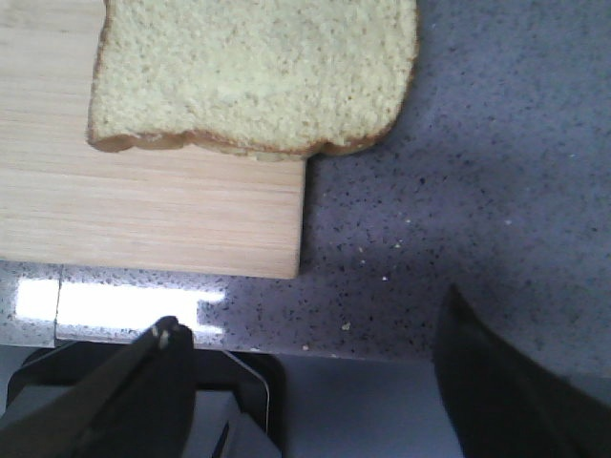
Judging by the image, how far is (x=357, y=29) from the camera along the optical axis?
21.1 centimetres

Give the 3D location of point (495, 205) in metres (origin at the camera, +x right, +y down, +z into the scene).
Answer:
(0.099, -0.006, 0.241)

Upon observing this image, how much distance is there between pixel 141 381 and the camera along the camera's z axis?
86mm

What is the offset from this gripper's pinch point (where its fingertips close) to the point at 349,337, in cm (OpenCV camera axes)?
(2.1, 2.7, 11.7)

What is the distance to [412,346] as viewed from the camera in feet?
0.770

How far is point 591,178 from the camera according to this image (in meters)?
0.244

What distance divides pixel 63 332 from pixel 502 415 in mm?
212

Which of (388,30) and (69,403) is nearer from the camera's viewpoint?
(69,403)

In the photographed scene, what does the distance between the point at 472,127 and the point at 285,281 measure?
12.4 centimetres

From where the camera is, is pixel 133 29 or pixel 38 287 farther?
pixel 38 287

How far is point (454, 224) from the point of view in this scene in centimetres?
24.0

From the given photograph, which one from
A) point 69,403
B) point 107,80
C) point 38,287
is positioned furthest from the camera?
point 38,287

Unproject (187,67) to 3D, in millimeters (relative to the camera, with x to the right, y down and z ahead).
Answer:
(-51, -66, 208)

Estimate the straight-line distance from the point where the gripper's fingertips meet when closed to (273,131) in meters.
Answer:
0.114

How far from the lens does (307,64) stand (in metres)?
0.209

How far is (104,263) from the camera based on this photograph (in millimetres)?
217

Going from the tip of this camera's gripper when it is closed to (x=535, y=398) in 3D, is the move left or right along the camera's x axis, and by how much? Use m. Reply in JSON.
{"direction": "right", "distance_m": 0.033}

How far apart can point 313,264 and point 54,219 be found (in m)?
0.122

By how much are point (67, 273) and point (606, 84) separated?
291 millimetres

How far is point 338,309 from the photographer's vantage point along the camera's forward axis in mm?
234

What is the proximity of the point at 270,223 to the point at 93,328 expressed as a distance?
0.101m

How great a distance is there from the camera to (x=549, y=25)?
25.0 cm

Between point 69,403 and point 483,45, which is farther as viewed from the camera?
point 483,45

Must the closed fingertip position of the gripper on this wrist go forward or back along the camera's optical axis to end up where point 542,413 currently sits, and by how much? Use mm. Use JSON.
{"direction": "back", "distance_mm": 47}

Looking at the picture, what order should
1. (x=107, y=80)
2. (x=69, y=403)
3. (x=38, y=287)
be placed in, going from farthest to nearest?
(x=38, y=287) → (x=107, y=80) → (x=69, y=403)

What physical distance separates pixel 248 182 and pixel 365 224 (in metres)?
0.063

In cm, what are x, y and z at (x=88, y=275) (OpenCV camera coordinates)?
(-10.5, 2.8, 23.2)
